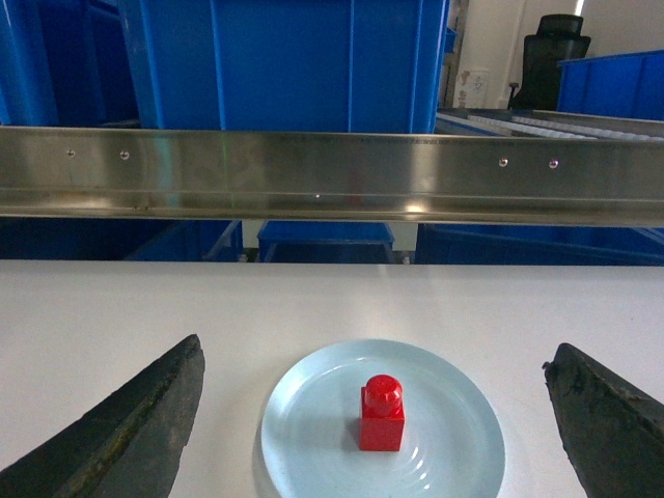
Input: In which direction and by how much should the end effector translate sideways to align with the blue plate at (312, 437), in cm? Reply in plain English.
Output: To line the gripper up with the blue plate at (312, 437), it needs to move 3.2 cm left.
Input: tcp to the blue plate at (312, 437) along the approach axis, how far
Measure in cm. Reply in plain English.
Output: The approach-axis offset between the TCP and the blue plate at (312, 437) is 13.0 cm.
